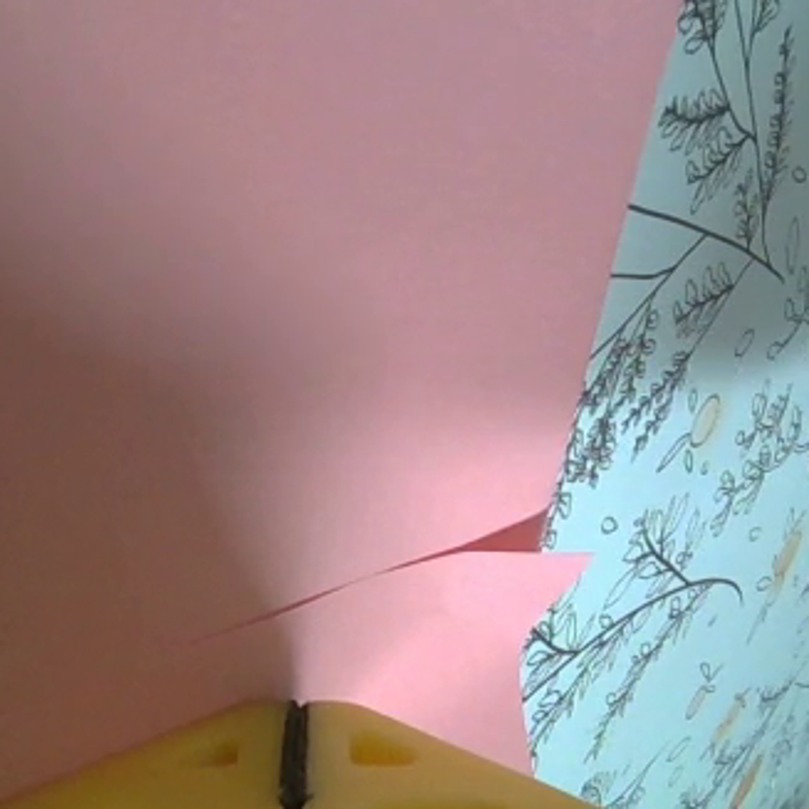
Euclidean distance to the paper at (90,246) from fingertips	6 cm
